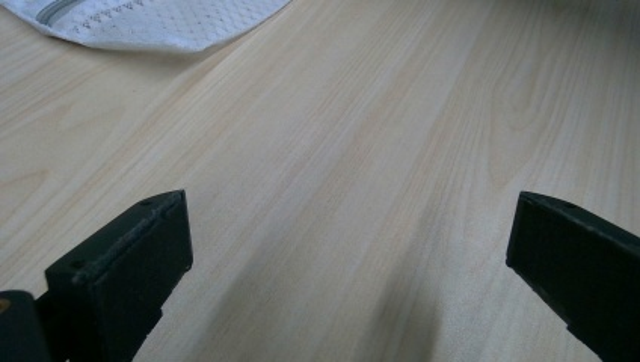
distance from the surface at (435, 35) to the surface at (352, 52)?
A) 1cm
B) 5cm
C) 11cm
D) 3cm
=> B) 5cm
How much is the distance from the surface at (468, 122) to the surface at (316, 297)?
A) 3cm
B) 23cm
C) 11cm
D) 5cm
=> C) 11cm
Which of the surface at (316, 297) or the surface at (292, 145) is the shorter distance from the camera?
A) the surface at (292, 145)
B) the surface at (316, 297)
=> B) the surface at (316, 297)
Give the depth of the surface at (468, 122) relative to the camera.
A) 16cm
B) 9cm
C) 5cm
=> A) 16cm
